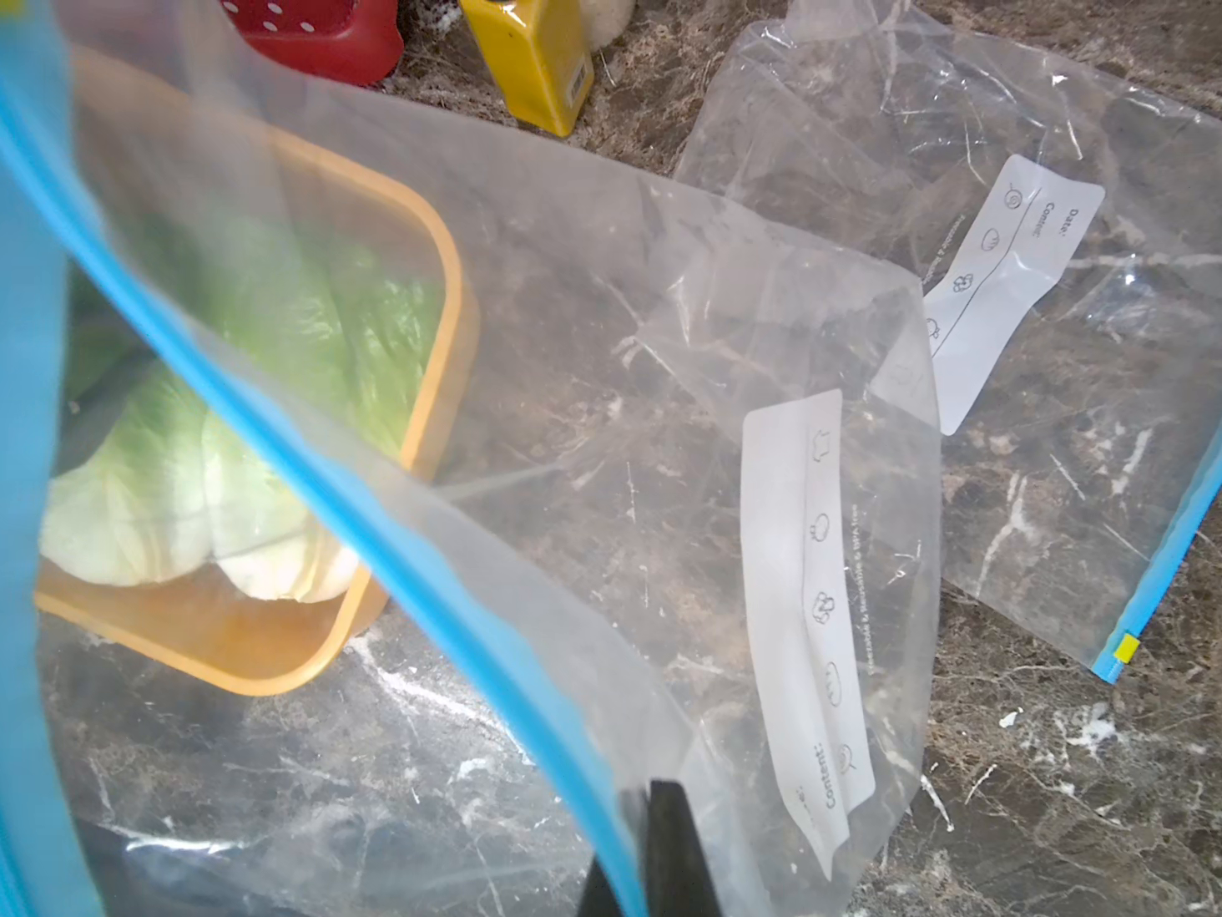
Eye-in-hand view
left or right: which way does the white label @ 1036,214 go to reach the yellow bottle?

left

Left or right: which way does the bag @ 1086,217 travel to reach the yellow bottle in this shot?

left

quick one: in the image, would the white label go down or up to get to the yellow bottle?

up

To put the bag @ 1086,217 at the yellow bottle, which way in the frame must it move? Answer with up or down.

up

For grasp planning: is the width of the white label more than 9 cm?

no

